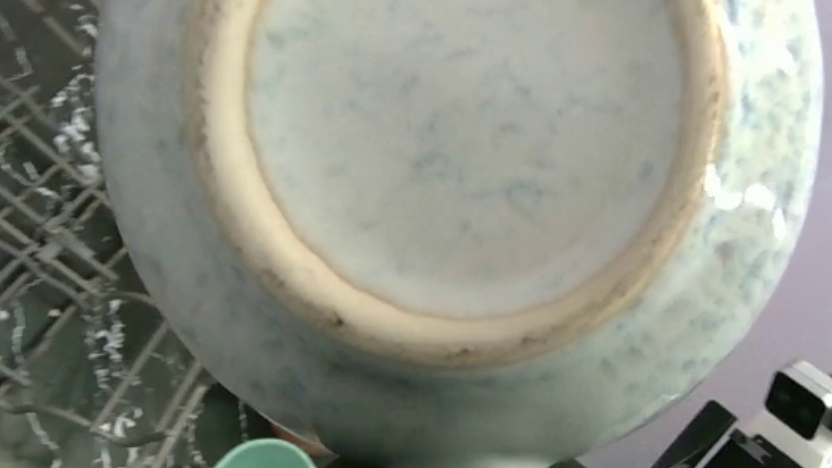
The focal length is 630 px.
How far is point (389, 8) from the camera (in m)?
0.074
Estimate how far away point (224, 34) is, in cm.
7.3
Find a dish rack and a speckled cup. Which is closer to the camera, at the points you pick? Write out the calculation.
Dish rack: at (91, 395), depth ≈ 36.3 cm
Speckled cup: at (458, 197), depth ≈ 7.8 cm
Comparison: 7.8 < 36.3
Answer: speckled cup
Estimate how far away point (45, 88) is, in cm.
39.1
